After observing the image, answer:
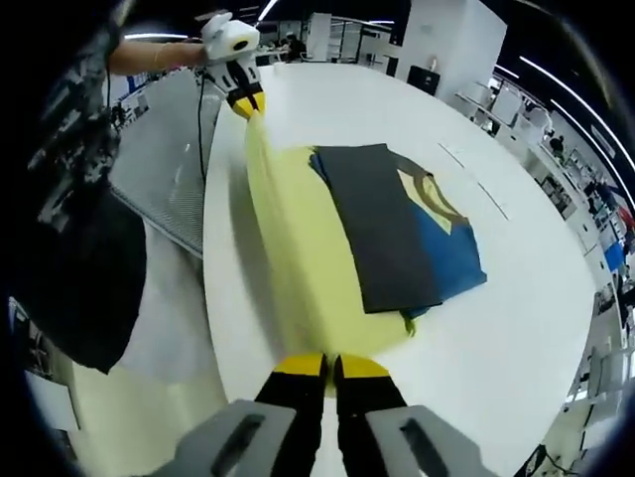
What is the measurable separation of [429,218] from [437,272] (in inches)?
3.66

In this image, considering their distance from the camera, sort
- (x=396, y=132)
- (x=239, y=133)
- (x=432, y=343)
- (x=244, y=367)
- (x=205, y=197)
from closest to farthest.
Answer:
(x=244, y=367) < (x=432, y=343) < (x=205, y=197) < (x=239, y=133) < (x=396, y=132)

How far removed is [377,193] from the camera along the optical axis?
0.30m

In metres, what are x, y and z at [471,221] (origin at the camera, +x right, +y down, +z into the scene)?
(0.257, -0.062, 0.307)

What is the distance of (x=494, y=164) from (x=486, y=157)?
1.44 inches

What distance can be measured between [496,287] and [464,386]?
160 mm

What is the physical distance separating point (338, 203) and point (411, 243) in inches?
4.43

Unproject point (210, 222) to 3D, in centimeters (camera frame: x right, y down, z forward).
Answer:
(-16.2, -4.7, 25.7)

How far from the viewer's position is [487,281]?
0.25 m

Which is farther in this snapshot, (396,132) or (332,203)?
(396,132)

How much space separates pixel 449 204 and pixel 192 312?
445mm

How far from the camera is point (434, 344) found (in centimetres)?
19.6

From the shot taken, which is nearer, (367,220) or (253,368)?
(253,368)

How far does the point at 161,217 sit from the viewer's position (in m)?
0.19

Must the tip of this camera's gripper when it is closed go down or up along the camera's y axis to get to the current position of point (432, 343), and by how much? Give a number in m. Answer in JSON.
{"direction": "down", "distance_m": 0.041}

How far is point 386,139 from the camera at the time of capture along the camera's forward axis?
1.357 feet

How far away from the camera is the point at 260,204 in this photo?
174 millimetres

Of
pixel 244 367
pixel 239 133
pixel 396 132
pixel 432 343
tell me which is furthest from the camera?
pixel 396 132

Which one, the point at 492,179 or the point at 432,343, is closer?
the point at 432,343

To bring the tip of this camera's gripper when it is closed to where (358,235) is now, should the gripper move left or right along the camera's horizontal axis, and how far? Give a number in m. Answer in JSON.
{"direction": "right", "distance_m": 0.027}

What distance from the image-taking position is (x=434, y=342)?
0.20 m

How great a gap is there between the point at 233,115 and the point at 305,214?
446mm

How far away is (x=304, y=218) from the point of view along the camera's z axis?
0.869 feet

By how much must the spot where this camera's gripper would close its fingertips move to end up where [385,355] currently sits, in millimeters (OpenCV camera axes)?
(47, 44, 61)

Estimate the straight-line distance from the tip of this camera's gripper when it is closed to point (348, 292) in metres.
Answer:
0.10

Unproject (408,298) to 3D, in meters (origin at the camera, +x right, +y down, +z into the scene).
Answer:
(0.090, 0.047, 0.218)

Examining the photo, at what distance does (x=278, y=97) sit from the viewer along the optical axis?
0.53 meters
